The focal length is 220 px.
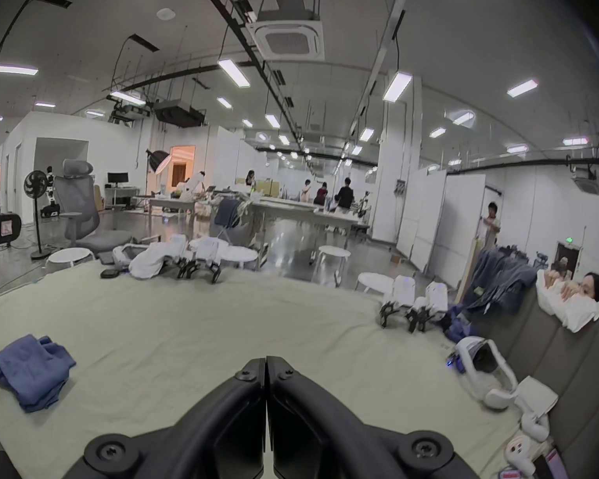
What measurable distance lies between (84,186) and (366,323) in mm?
2461

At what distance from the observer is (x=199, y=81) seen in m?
5.53

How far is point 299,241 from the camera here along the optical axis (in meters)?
4.88

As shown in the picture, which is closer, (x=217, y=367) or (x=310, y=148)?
(x=217, y=367)

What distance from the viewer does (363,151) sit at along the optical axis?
7.23 meters

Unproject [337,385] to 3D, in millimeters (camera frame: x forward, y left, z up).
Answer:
(448, -101, -341)

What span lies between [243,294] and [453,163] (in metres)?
8.85

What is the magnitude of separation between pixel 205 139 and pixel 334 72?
4513 millimetres

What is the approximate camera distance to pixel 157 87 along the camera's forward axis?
5.29 m

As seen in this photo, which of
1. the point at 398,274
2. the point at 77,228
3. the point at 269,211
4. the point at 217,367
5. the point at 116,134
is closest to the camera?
the point at 217,367

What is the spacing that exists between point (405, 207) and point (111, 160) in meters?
8.83

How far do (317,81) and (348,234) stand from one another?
235.08 inches

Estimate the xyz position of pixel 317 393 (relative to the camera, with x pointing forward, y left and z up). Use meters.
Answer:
(0.067, -0.008, -0.054)

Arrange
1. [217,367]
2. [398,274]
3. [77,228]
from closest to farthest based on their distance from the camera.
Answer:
[217,367] < [77,228] < [398,274]

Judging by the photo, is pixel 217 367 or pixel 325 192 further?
pixel 325 192

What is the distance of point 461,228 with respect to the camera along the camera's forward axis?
2.88 m

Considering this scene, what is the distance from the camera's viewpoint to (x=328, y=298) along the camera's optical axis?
946 mm

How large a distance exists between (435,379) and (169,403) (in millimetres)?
687

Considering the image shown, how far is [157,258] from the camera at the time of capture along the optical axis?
850 millimetres

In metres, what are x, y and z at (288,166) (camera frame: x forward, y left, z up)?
(7.409, 0.346, 2.502)

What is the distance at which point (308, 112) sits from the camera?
7.05m

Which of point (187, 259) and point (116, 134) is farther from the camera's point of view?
point (116, 134)

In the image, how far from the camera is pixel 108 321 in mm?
461
